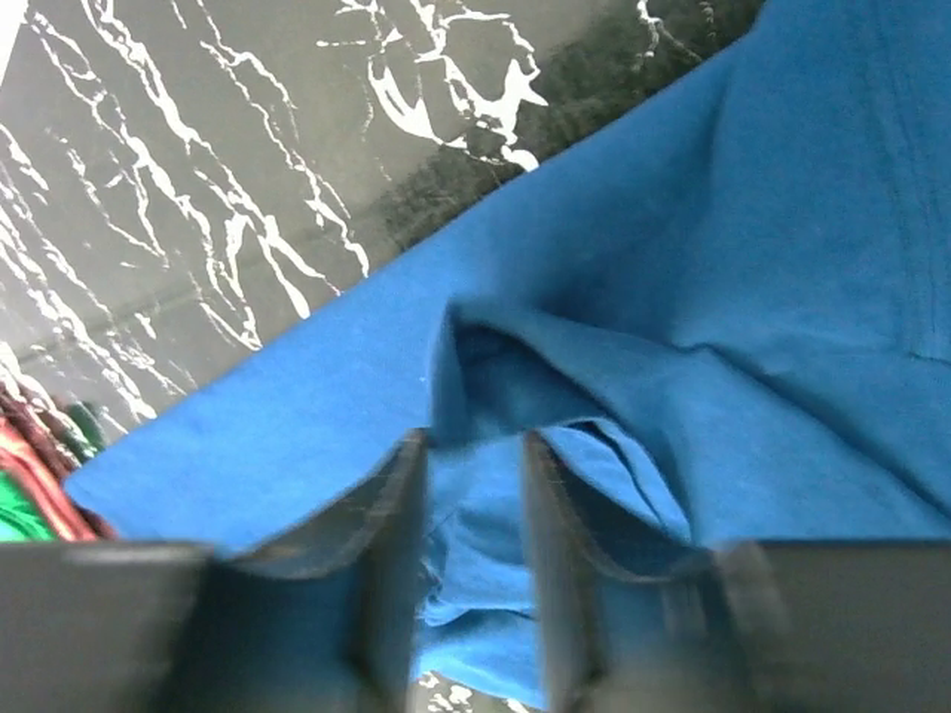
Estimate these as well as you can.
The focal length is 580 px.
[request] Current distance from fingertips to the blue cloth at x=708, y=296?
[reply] about 7.2 cm
